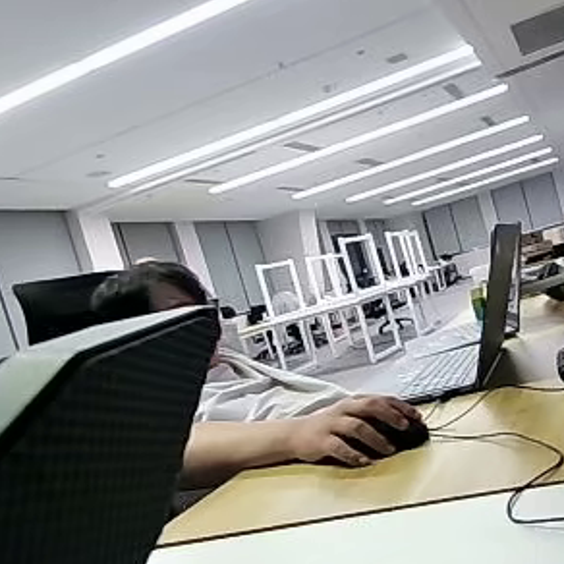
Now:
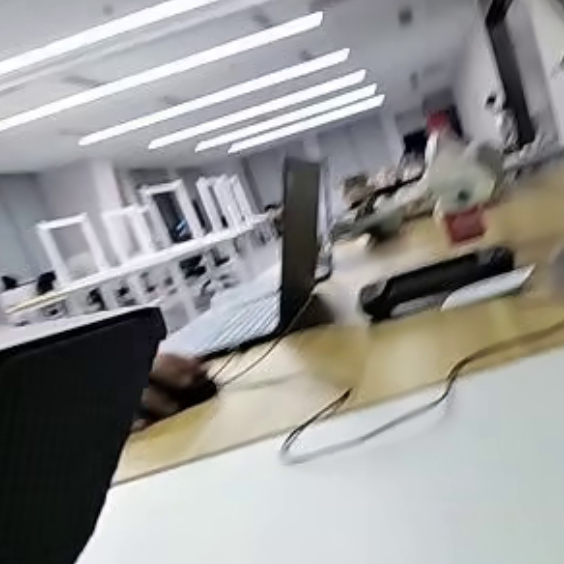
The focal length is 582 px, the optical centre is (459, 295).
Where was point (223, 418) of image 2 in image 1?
[437, 466]
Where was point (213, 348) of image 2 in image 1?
[418, 394]
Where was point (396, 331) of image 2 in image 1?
out of view
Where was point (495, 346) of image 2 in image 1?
out of view
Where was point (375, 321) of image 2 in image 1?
out of view
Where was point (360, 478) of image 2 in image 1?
out of view
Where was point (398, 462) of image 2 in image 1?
out of view
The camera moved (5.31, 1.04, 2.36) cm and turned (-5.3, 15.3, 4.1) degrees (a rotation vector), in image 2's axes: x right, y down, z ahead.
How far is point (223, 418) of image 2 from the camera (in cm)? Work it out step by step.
In image 1: (437, 466)
Lens distortion: small
With the camera's turn undone = (437, 466) rotated by (5.3, -15.3, -4.1) degrees = (289, 422)
Shift in x = 289 − 223 = 66 px
Pixels from centre = 289 − 459 = -170 px
Depth = (focal length × move right − pixels from centre × move ahead) ÷ shift = (582 × 5.31 − (-170) × 2.36) ÷ 66 = (3090.42 − (-401.2)) ÷ 66 = 3491.62 ÷ 66 = 52.9 cm
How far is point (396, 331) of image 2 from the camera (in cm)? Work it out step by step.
In image 1: out of view, so can't triangulate
Estimated depth ≈ 63.1 cm
